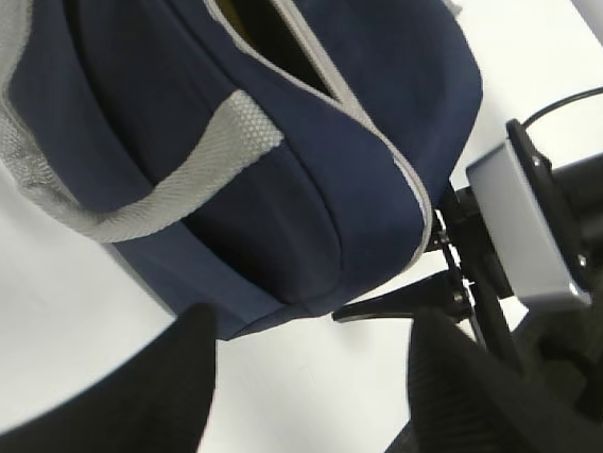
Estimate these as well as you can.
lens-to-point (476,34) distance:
522 mm.
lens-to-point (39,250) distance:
322 mm.
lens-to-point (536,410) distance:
77 mm.
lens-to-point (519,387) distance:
84 mm.
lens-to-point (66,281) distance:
323 mm.
